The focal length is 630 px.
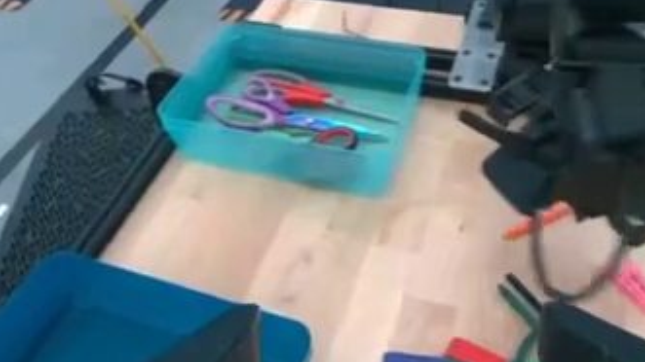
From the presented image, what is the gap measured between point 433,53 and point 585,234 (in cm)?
31.1

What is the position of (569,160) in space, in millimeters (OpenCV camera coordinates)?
(151, -12, 381)

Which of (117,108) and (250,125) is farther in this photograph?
(117,108)

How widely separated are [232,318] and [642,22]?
1.186 ft

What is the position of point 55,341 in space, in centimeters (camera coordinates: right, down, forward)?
(-23.7, 14.3, 55.8)

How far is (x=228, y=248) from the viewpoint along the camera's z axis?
62.6 cm

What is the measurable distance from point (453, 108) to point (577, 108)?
1.218 ft

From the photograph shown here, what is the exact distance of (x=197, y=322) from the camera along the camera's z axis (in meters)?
0.530

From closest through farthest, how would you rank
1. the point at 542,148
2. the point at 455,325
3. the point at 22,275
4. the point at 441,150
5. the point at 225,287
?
the point at 542,148
the point at 455,325
the point at 225,287
the point at 441,150
the point at 22,275

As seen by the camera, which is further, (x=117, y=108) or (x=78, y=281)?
(x=117, y=108)

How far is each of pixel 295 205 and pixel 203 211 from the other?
0.096 m

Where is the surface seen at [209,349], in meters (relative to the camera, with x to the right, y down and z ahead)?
(-0.015, 0.023, 0.085)

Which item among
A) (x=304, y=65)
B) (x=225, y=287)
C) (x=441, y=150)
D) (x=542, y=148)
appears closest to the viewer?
(x=542, y=148)

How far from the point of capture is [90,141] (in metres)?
1.207

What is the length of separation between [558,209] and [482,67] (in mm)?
221

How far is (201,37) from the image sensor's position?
102.29 inches

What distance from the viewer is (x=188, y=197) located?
68.0 centimetres

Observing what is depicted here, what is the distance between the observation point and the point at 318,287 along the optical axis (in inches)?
22.98

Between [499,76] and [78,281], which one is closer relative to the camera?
[78,281]

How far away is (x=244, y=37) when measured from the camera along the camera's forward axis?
0.797 metres

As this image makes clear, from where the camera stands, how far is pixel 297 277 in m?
0.593

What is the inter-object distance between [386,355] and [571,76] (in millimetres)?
267

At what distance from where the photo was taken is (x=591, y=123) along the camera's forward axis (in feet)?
1.211
